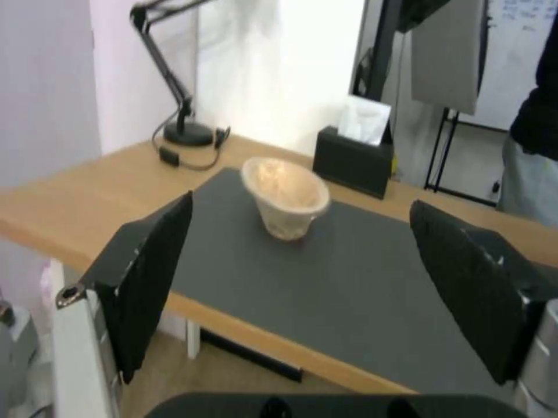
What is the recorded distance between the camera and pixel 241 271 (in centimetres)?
41.2

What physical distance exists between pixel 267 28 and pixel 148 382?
1.129 meters

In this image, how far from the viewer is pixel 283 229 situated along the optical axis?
1.518ft

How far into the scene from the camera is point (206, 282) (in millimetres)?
383

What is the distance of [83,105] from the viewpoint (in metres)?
1.022

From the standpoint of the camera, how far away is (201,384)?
3.925 ft

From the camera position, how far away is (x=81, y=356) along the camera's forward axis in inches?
2.39

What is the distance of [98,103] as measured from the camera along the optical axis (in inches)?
42.74

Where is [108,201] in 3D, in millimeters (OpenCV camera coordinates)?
(-304, -13, 505)

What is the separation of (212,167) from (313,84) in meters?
0.396

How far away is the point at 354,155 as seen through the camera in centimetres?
73.4

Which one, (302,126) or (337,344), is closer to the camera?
(337,344)

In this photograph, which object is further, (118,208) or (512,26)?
(512,26)

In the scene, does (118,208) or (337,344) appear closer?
(337,344)

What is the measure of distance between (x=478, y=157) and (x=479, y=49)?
1.434 meters

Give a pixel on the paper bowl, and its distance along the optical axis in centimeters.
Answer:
(285, 194), 57.4 centimeters

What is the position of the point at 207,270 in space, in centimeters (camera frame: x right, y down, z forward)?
(-10.0, 6.4, 40.0)

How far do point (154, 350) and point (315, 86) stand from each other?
1099 mm
